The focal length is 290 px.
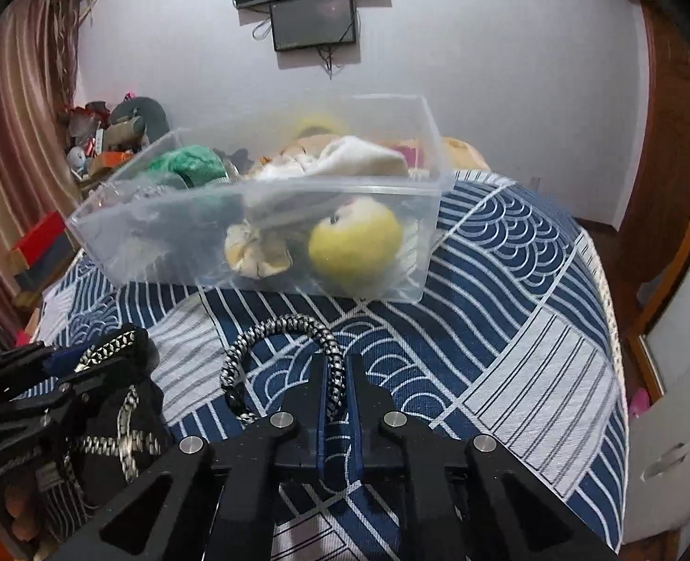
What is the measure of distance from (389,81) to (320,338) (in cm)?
147.3

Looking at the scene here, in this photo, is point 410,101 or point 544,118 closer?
point 410,101

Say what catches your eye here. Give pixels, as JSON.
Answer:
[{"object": "braided cord", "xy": [289, 353]}]

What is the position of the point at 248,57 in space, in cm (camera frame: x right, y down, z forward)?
(-48.1, -116.5, 110.7)

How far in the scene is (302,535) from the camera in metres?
0.082

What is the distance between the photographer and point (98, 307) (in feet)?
0.596

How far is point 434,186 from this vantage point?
96 millimetres

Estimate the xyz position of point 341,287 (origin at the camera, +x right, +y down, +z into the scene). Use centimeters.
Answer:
(-0.2, 0.4, 15.0)

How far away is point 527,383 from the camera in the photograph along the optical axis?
0.363ft

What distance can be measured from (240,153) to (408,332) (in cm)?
23.6

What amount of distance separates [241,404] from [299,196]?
97 mm

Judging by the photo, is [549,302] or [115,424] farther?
[549,302]

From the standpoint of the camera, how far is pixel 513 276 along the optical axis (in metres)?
0.147

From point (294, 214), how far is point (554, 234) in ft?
0.565

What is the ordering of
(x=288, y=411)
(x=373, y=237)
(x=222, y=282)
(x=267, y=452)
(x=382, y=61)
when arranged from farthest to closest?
1. (x=382, y=61)
2. (x=222, y=282)
3. (x=373, y=237)
4. (x=288, y=411)
5. (x=267, y=452)

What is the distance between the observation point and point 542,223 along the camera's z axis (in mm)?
168

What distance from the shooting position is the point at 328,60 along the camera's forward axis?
3.683 feet

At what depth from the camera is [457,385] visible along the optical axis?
0.392 feet
